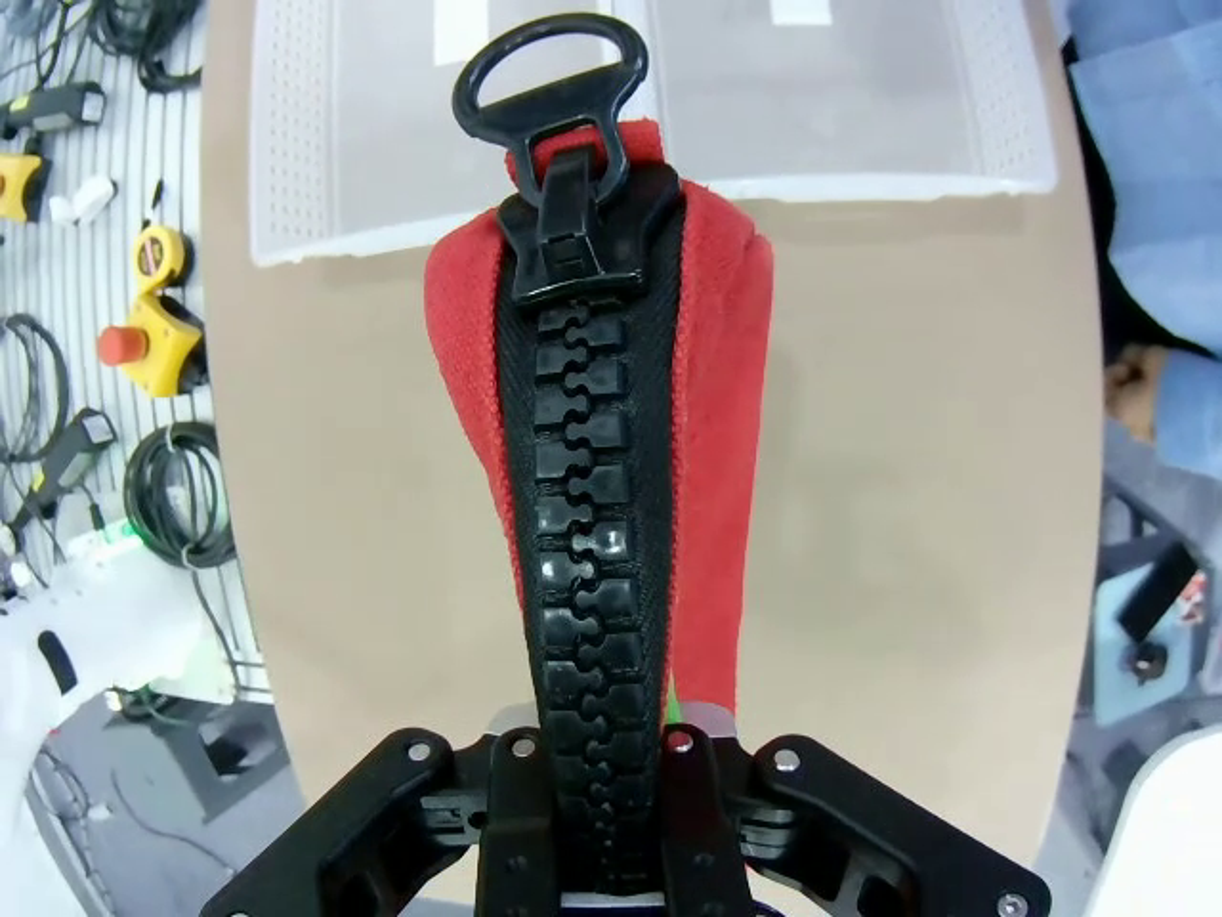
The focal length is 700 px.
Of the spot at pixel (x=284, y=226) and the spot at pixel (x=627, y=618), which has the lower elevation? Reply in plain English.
It's the spot at pixel (x=284, y=226).
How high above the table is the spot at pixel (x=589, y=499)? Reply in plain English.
Its height is 30.7 cm.
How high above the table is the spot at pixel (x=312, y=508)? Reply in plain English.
Its height is 0.0 cm.
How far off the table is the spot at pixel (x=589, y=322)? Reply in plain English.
Its height is 29.8 cm.
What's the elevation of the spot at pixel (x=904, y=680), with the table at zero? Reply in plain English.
Its height is 0.0 cm.
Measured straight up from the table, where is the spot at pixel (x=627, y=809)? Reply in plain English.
Its height is 31.2 cm.
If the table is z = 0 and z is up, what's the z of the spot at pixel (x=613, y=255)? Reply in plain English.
It's 29.3 cm up.
